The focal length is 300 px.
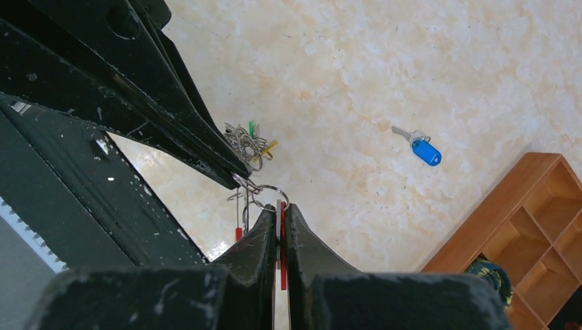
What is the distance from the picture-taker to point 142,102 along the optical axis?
0.101 meters

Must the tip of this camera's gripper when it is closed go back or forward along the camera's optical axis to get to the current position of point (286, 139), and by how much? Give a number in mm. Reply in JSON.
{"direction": "forward", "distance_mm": 214}

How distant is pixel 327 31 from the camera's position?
36.2 cm

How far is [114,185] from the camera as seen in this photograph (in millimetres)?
325

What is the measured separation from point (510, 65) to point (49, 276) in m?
0.643

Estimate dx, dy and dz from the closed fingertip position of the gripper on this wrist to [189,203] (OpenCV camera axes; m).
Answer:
(-0.115, 0.021, 0.197)

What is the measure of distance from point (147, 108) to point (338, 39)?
315 mm

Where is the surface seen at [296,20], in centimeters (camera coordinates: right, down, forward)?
(0.6, -17.4, 35.2)

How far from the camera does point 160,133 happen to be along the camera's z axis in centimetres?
10.8

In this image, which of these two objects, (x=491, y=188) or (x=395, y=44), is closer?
(x=395, y=44)

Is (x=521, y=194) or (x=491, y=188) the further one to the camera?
(x=491, y=188)

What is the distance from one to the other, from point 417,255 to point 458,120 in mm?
197

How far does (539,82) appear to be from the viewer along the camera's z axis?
0.436 m

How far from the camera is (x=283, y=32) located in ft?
1.150

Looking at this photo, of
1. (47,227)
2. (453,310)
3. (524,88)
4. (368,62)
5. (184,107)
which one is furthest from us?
(524,88)

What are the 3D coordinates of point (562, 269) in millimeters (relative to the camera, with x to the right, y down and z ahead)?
(394, 149, 426)

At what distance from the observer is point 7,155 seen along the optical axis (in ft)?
0.976

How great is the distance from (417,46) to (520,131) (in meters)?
0.210

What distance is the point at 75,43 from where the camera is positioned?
8.2 cm

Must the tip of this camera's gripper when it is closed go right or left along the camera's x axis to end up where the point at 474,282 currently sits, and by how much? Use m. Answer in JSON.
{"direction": "right", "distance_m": 0.024}

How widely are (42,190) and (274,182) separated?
0.810ft

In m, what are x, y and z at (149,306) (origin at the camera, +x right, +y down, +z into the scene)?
(-0.015, 0.014, 0.030)

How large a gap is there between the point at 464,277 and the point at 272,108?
33.6 centimetres

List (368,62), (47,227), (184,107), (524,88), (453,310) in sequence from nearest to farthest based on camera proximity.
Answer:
(453,310)
(184,107)
(47,227)
(368,62)
(524,88)

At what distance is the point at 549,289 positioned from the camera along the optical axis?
1.410ft

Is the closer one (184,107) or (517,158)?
(184,107)

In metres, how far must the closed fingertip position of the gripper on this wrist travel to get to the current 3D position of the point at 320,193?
0.234
